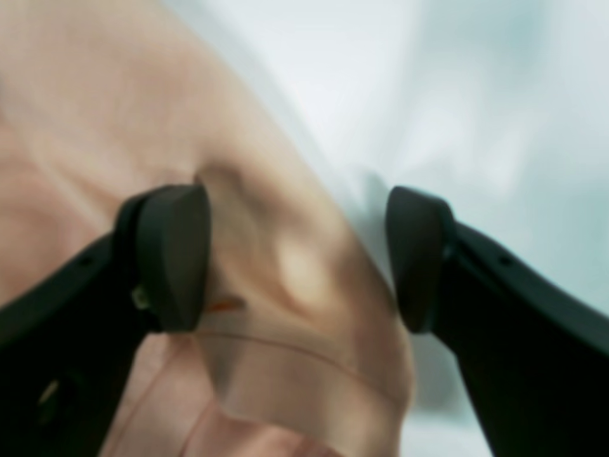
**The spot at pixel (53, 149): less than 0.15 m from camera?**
yes

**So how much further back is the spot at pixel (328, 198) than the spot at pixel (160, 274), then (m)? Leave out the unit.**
0.028

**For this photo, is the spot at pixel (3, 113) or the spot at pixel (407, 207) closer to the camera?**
spot at pixel (407, 207)

